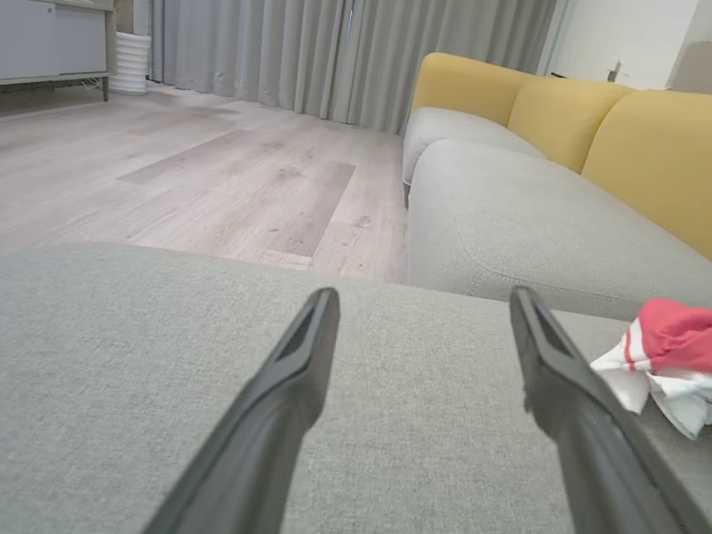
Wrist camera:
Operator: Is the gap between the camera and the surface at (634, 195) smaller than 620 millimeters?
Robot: No.
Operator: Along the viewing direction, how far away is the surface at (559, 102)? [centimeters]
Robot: 180.9 centimeters.
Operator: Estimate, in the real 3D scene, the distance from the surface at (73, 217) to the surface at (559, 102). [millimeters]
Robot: 1839 millimeters.
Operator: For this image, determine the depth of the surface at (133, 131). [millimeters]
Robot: 2159 millimeters.
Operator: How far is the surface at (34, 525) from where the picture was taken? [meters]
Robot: 0.177 meters.
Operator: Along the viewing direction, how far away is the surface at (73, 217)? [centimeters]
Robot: 125.9 centimeters.
